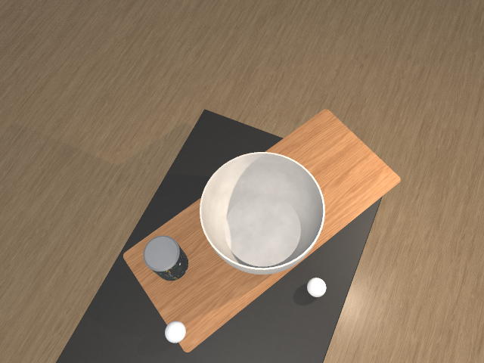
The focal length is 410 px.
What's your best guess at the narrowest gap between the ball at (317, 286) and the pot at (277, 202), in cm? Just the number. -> 5.0
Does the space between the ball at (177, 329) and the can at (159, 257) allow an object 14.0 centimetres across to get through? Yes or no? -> No
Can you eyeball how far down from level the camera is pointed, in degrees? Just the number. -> 66
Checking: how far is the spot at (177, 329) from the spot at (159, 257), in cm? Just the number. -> 15.0
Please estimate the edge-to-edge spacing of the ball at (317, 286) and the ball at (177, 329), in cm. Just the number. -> 26.7
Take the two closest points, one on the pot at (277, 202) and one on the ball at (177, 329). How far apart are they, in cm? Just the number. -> 15.6
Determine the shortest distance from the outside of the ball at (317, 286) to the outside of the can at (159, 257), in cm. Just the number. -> 26.4
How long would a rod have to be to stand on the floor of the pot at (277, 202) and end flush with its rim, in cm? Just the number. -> 14.1
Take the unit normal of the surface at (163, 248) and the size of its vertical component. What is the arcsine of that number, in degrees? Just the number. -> 90
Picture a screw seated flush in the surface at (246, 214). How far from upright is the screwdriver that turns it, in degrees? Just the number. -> 0
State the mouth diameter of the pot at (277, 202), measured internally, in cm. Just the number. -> 24.1
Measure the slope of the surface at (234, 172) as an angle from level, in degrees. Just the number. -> 84
